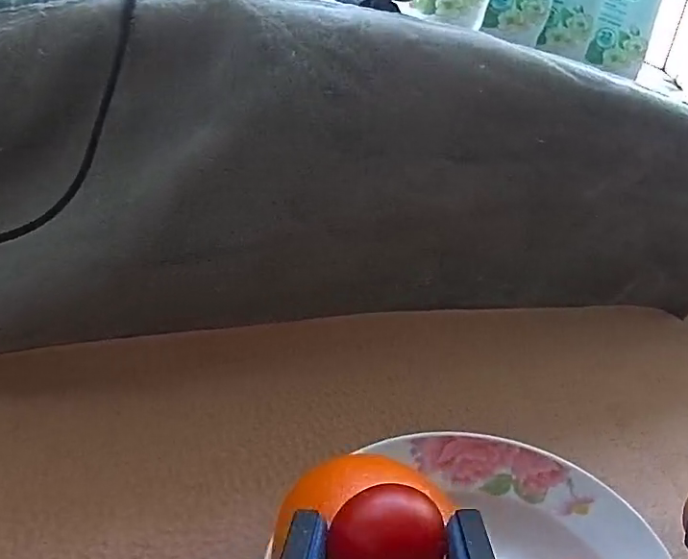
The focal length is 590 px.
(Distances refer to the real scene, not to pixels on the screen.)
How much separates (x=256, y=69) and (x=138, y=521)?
7.98 inches

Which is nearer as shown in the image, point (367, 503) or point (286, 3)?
point (367, 503)

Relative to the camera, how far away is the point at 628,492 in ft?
0.941

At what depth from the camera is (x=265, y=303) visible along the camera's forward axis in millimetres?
317

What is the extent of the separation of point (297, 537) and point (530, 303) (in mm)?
345

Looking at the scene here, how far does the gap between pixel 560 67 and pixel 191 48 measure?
0.211 meters

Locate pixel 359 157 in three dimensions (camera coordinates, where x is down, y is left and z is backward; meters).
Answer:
(-0.061, -0.007, -0.293)

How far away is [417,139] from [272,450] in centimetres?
17.3

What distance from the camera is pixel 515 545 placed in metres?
0.238

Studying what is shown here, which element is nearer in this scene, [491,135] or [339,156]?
[339,156]

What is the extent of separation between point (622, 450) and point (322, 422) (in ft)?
0.596

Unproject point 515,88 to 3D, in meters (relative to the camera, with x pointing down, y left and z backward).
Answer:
(-0.109, -0.093, -0.309)

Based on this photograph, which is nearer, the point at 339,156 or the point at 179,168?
the point at 179,168

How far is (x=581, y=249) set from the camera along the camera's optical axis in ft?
1.317

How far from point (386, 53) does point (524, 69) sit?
0.086 m

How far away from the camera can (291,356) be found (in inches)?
12.92

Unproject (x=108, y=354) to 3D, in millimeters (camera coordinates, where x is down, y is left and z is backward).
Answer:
(37, 127, -299)

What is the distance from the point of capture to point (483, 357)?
36.3 cm

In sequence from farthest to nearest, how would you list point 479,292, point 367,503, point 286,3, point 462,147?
1. point 479,292
2. point 462,147
3. point 286,3
4. point 367,503

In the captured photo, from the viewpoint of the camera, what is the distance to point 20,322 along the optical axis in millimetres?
261

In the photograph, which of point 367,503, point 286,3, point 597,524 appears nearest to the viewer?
point 367,503

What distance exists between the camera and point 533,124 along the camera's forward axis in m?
0.326

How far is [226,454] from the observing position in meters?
0.265
